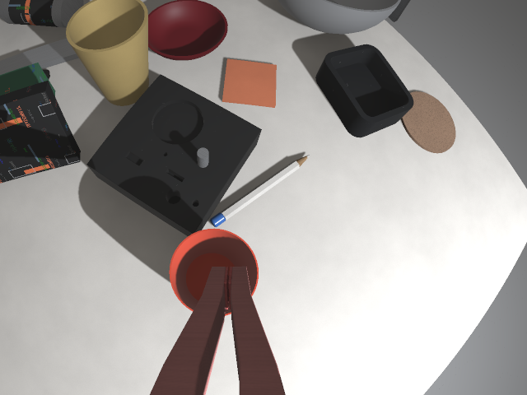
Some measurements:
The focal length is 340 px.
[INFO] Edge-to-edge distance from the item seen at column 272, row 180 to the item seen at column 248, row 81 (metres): 0.066
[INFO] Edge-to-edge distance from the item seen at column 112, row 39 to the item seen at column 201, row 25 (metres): 0.013
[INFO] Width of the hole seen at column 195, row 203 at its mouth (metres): 0.006
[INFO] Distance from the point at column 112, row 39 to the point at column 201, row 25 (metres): 0.121
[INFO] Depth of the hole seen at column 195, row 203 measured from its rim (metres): 0.009
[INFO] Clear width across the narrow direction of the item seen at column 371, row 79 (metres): 0.071
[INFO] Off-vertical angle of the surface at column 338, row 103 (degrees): 0
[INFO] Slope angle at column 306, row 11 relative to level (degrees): 76
